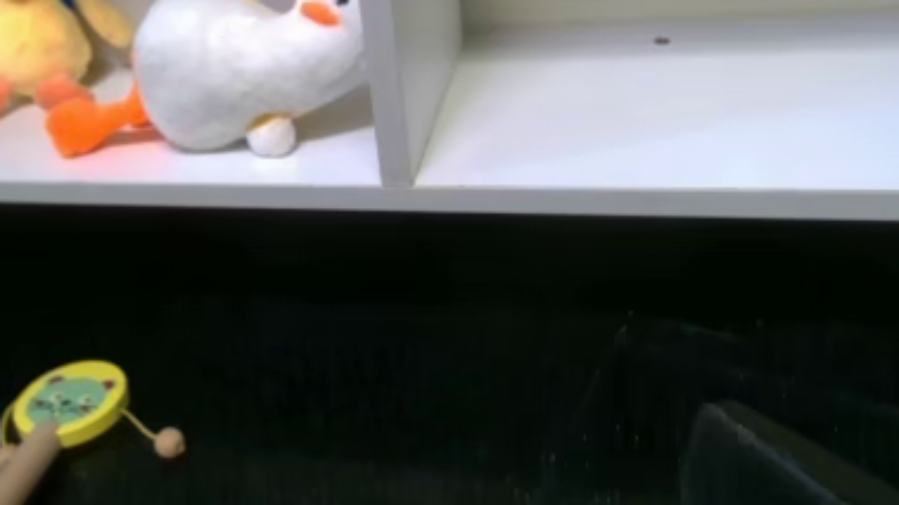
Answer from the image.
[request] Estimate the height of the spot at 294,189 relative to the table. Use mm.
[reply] 88mm
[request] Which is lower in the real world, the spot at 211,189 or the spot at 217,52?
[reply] the spot at 211,189
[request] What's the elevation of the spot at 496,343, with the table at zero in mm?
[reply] 0mm
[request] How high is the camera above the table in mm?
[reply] 251mm
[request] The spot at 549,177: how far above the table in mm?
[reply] 89mm
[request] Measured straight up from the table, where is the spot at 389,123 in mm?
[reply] 117mm
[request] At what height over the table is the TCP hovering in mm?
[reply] 178mm
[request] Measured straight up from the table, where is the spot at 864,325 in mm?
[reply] 0mm
